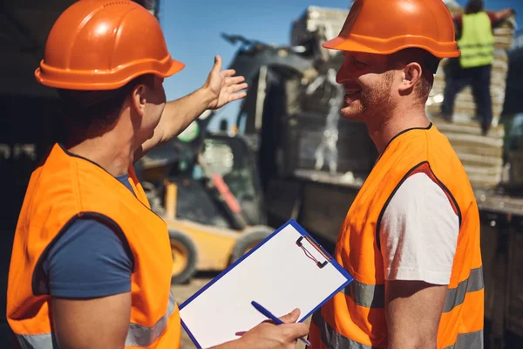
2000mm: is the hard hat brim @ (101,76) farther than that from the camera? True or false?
false
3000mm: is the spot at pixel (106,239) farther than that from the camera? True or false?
false
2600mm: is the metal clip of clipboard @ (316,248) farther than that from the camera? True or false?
false
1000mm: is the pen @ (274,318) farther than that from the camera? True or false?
true
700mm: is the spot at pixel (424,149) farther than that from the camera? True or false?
true
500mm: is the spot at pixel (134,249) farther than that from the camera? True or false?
true
